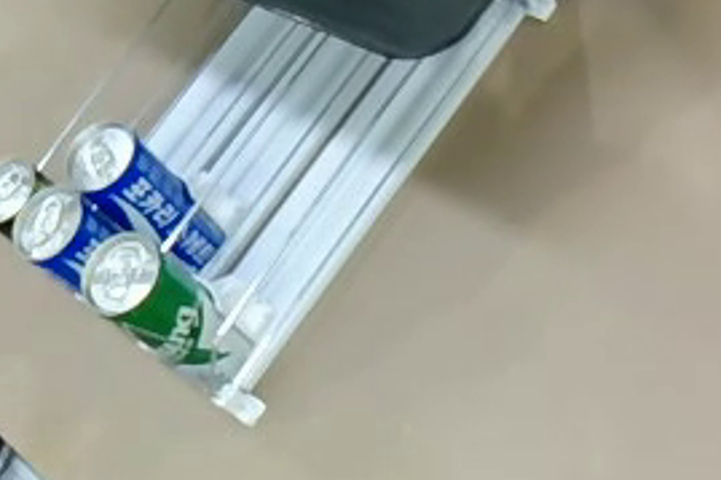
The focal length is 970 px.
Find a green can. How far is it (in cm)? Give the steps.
Position in the image: (138, 285)
Endpoints: (135, 334), (187, 269)
Size in the image = sqrt((187 - 135)^2 + (334 - 269)^2) = 83 px
True size: about 4.8 cm
Depth = focal length * true size / size in the image = 970 * 4.8 / 83 = 56.1 cm
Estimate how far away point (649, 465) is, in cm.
54.1
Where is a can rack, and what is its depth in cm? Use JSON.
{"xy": [298, 130], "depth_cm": 71.6}
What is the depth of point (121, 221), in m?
0.62
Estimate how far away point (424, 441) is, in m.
0.60
